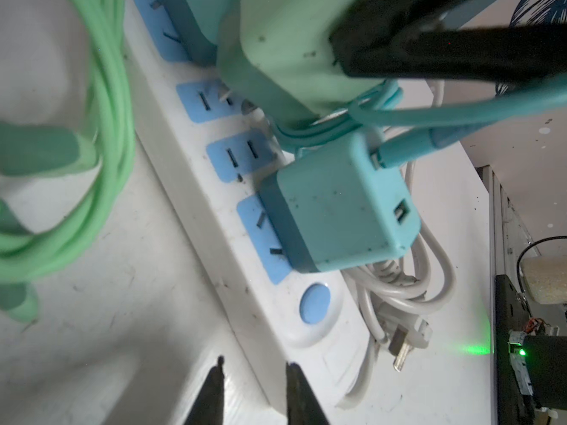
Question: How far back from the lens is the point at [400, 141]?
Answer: 88 millimetres

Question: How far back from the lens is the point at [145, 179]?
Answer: 115 millimetres

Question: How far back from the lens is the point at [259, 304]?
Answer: 105 millimetres

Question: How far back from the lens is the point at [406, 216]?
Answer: 101 millimetres

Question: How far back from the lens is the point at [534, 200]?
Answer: 547 millimetres

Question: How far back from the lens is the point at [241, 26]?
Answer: 78 millimetres

